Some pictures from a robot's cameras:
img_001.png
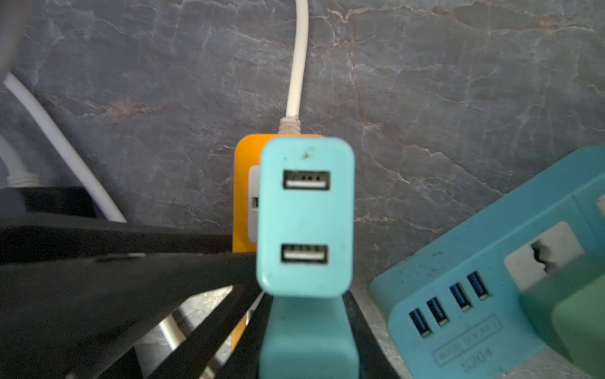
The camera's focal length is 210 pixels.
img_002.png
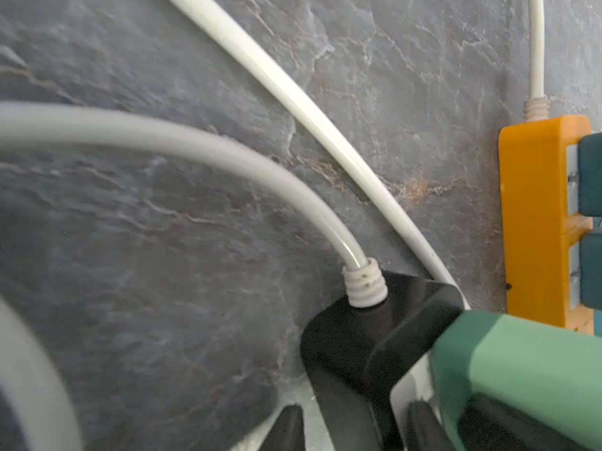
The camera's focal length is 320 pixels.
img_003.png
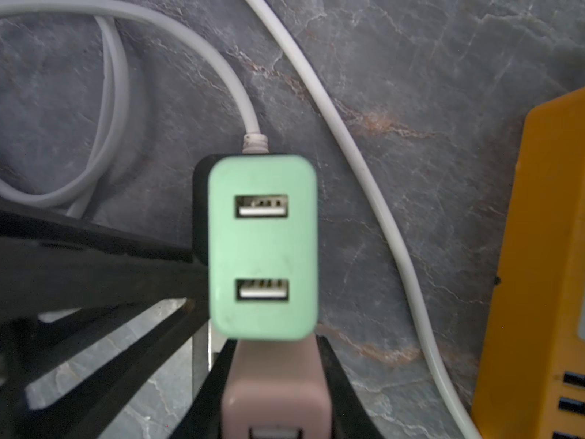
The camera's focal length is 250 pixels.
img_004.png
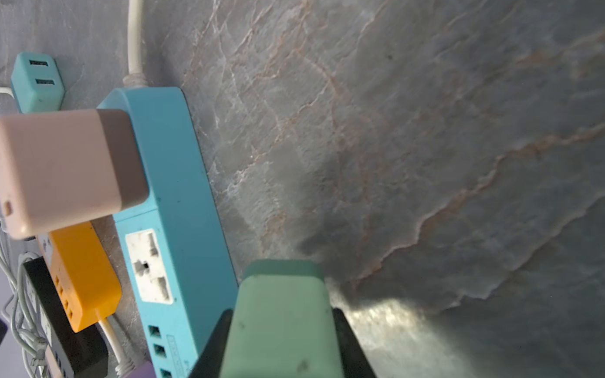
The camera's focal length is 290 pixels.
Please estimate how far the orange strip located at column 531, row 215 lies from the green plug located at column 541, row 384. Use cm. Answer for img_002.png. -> Roughly 12.1 cm in a straight line.
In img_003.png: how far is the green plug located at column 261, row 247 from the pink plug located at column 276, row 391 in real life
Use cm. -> Around 3.2 cm, point to point.
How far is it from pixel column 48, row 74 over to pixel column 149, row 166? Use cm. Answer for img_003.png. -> Around 8.1 cm, point to point.
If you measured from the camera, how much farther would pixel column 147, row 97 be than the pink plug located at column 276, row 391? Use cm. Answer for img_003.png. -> Around 7.3 cm, I think.
